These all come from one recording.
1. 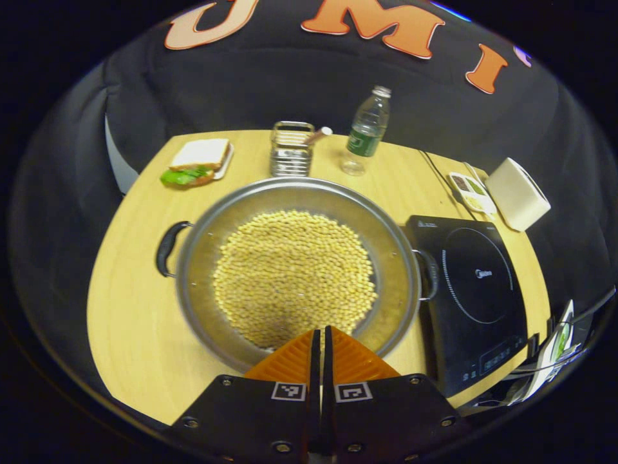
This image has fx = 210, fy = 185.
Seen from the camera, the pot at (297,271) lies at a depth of 24.7 centimetres.
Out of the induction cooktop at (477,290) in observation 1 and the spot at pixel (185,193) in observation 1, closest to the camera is the induction cooktop at (477,290) in observation 1.
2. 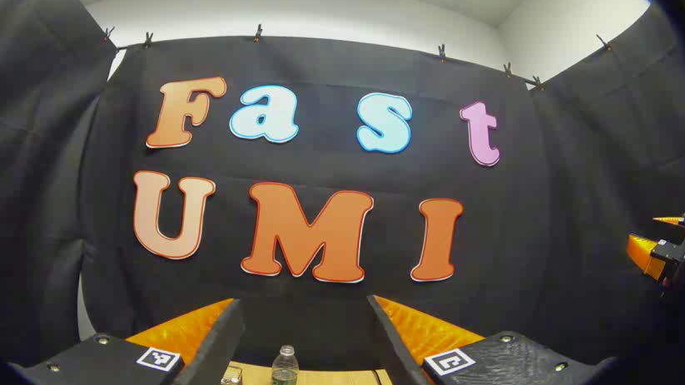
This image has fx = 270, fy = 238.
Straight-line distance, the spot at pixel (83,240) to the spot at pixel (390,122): 108.9 centimetres.
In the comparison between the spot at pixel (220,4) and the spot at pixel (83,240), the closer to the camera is the spot at pixel (83,240).
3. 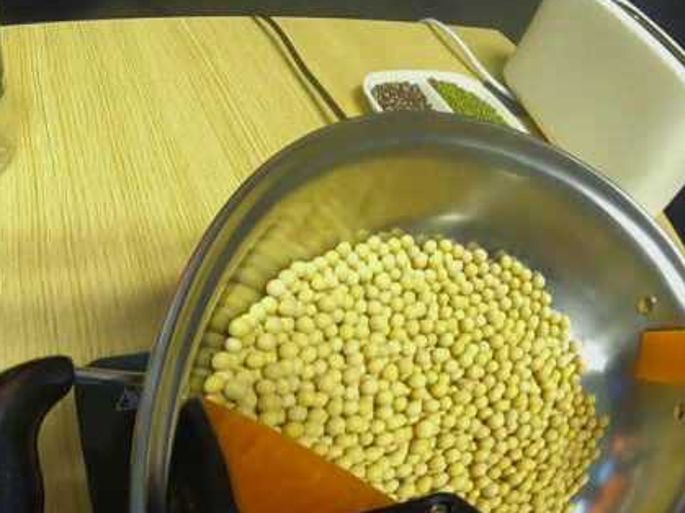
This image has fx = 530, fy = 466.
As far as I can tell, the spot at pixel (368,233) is 23.9 centimetres from the camera.
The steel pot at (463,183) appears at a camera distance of 24.4 centimetres.
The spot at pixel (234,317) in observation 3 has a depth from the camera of 19.5 centimetres.
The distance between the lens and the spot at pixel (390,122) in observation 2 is 70.7 centimetres.
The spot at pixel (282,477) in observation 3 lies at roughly 11.4 centimetres from the camera.
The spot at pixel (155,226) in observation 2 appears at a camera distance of 60.8 centimetres.
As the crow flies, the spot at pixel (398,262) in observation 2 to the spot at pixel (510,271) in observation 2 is 43.6 centimetres.
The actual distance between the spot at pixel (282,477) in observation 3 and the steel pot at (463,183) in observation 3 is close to 17.3 centimetres.
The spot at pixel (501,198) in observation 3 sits 25.6 centimetres from the camera.
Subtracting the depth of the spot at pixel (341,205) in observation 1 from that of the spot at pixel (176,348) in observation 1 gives -10.7 centimetres.
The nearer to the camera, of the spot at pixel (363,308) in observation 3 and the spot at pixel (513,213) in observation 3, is the spot at pixel (363,308) in observation 3.
